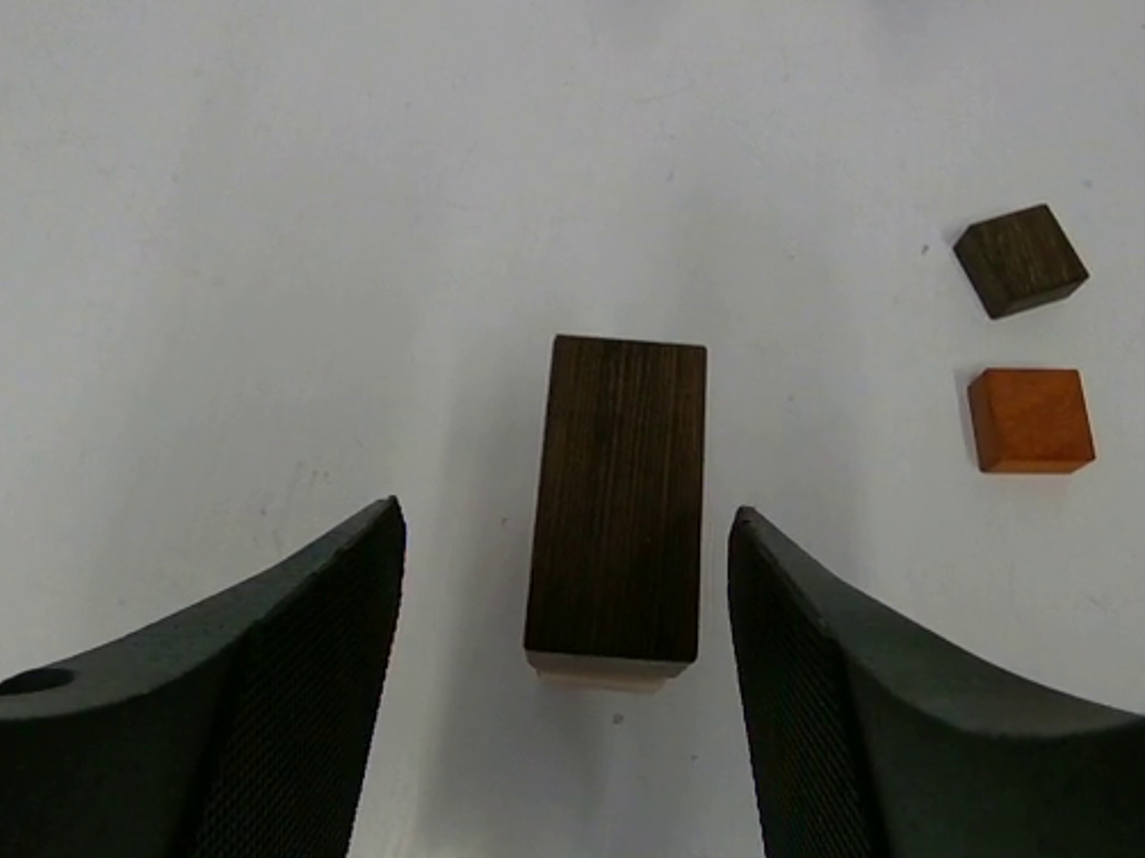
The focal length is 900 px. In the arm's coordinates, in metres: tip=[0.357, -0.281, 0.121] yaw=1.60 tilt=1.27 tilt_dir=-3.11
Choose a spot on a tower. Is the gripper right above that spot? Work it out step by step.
Tower: at (619, 516)
Going straight down, the gripper lands at: (562, 536)
Offset right in the picture: about 0.009 m
Offset up in the picture: about 0.004 m
Picture right, in the arm's axes = (cos(yaw), sin(yaw)) = (cos(1.60), sin(1.60)) = (-0.029, 1.000)
Picture up, in the arm's axes = (-sin(yaw), cos(yaw)) = (-1.000, -0.029)
Move = offset right * picture right + offset up * picture up = 0.009 * (-0.029, 1.000) + 0.004 * (-1.000, -0.029) = (-0.004, 0.009) m
New position = tip + move = (0.357, -0.281) + (-0.004, 0.009) = (0.353, -0.272) m
Distance to move = sqrt((-0.004)^2 + 0.009^2) = 0.010 m
Lined up (within 0.02 m)? 0.010 < 0.02, so yes
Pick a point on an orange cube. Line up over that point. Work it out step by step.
Orange cube: at (1032, 421)
Going straight down, the gripper lands at: (562, 536)
Offset right in the picture: about 0.135 m
Offset up in the picture: about 0.061 m
Picture right, in the arm's axes = (cos(yaw), sin(yaw)) = (cos(1.60), sin(1.60)) = (-0.029, 1.000)
Picture up, in the arm's axes = (-sin(yaw), cos(yaw)) = (-1.000, -0.029)
Move = offset right * picture right + offset up * picture up = 0.135 * (-0.029, 1.000) + 0.061 * (-1.000, -0.029) = (-0.065, 0.133) m
New position = tip + move = (0.357, -0.281) + (-0.065, 0.133) = (0.292, -0.148) m
Distance to move = sqrt((-0.065)^2 + 0.133^2) = 0.148 m
Lined up before the move (within 0.02 m)? 0.148 >= 0.02, so no
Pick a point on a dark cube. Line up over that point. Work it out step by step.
Dark cube: at (1020, 258)
Going straight down, the gripper lands at: (562, 536)
Offset right in the picture: about 0.141 m
Offset up in the picture: about 0.118 m
Picture right, in the arm's axes = (cos(yaw), sin(yaw)) = (cos(1.60), sin(1.60)) = (-0.029, 1.000)
Picture up, in the arm's axes = (-sin(yaw), cos(yaw)) = (-1.000, -0.029)
Move = offset right * picture right + offset up * picture up = 0.141 * (-0.029, 1.000) + 0.118 * (-1.000, -0.029) = (-0.122, 0.138) m
New position = tip + move = (0.357, -0.281) + (-0.122, 0.138) = (0.235, -0.143) m
Distance to move = sqrt((-0.122)^2 + 0.138^2) = 0.184 m
Lined up before the move (within 0.02 m)? 0.184 >= 0.02, so no
